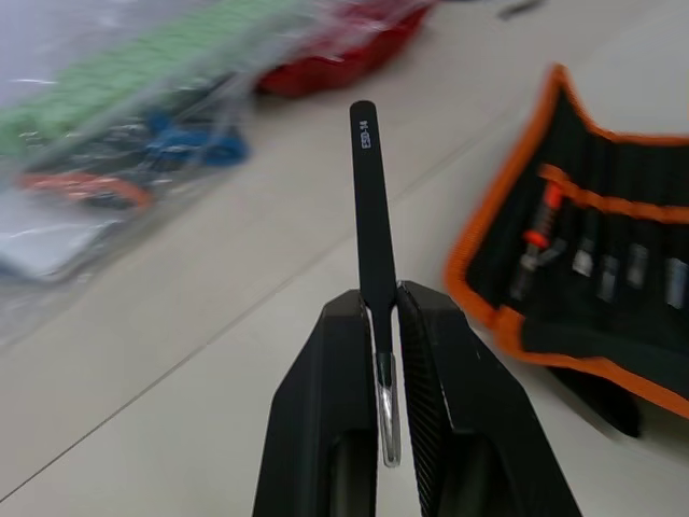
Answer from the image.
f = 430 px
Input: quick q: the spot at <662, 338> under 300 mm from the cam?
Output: yes
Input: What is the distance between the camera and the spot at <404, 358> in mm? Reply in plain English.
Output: About 88 mm.
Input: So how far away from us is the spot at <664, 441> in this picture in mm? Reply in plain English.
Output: It's about 171 mm away.
